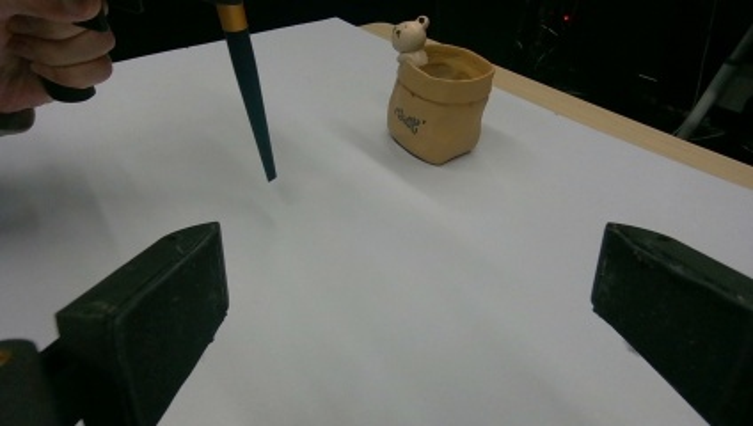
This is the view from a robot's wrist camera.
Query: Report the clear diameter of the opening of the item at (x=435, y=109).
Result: 6.6 centimeters.
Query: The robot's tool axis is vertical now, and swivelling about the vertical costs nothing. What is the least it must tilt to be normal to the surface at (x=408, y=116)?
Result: 87°.
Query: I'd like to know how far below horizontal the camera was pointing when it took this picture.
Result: 43°.
